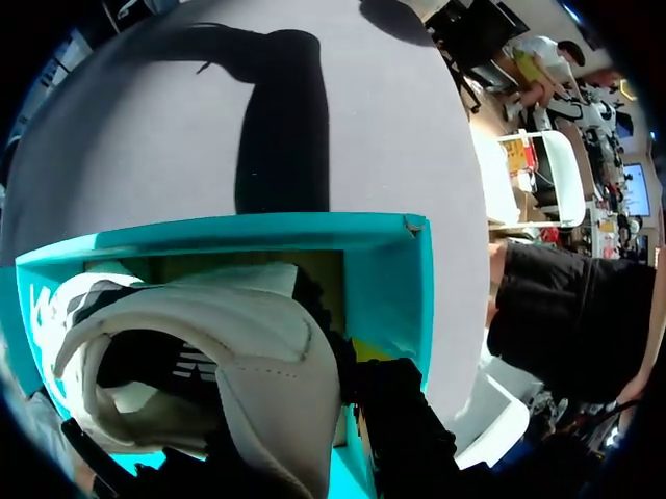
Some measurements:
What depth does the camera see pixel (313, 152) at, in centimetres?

About 22.0 cm from the camera.

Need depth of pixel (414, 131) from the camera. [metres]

Looks like 0.247 m.

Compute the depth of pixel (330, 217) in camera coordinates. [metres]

Close to 0.084 m.

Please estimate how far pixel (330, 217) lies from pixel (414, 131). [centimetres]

24.9 cm

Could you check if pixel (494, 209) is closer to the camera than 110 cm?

Yes

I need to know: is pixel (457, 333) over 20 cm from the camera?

Yes

